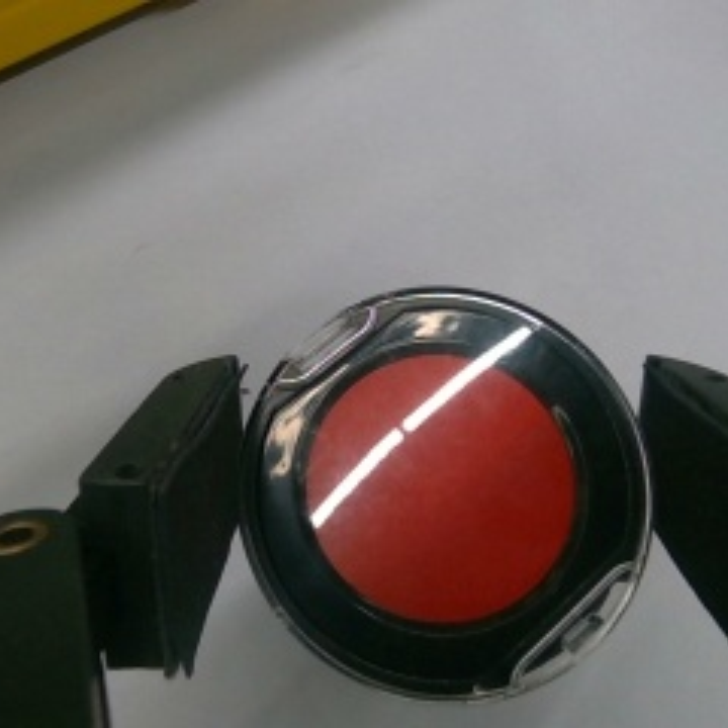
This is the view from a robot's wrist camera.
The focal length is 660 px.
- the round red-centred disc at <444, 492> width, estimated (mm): 34
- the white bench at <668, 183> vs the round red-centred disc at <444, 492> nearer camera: round red-centred disc
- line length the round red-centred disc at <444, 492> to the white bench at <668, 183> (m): 0.166
